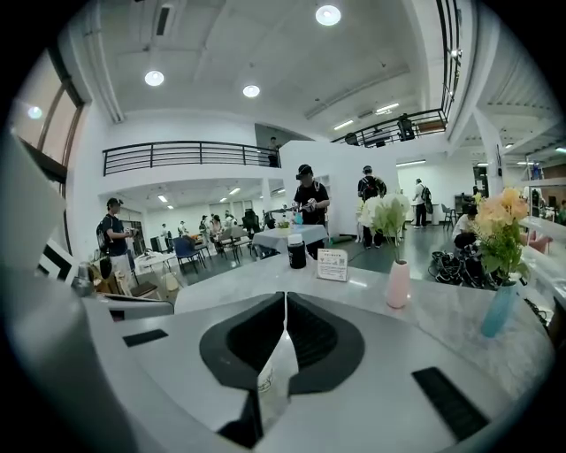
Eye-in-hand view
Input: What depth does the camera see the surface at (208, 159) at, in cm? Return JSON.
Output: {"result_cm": 350}
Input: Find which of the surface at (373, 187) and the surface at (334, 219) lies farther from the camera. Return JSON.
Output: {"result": "surface at (334, 219)"}
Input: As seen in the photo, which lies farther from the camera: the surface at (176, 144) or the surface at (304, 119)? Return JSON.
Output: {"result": "surface at (304, 119)"}
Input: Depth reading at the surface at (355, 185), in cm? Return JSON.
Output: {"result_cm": 313}
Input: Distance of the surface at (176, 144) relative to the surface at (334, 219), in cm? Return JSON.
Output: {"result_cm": 511}
